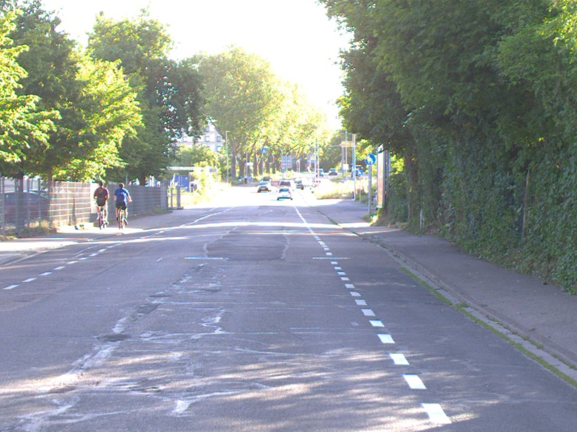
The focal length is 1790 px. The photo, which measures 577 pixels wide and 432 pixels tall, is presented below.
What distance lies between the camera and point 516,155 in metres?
36.6

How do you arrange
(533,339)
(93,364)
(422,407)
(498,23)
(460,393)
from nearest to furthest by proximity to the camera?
(422,407) → (460,393) → (93,364) → (533,339) → (498,23)

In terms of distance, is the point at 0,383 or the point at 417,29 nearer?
the point at 0,383

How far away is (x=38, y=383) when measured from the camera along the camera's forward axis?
13.5 m

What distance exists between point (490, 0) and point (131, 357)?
13.3m

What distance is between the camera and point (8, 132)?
41.5 metres

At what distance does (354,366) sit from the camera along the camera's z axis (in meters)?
14.6

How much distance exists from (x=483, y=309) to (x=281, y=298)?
8.70 feet

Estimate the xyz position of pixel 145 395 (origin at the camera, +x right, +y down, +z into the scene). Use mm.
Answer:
(-1014, 1263, 12660)

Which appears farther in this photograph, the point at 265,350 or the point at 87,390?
the point at 265,350

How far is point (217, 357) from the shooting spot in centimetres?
1544

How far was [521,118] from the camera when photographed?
1210 inches

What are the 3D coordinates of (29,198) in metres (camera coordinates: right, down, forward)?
(-7.64, -0.51, 52.92)

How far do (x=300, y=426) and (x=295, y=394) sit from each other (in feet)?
5.84

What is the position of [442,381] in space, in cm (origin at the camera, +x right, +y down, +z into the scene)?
(118, 127, 1378)

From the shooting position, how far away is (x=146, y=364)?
14.8 m

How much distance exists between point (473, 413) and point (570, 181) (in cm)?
1670

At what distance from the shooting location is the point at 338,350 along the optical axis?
633 inches

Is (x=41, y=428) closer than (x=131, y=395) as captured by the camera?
Yes

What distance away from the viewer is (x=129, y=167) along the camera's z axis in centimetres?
7922

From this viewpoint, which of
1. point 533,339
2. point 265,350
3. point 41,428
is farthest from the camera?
point 533,339

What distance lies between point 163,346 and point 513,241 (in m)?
19.8

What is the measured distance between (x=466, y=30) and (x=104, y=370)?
14644 millimetres
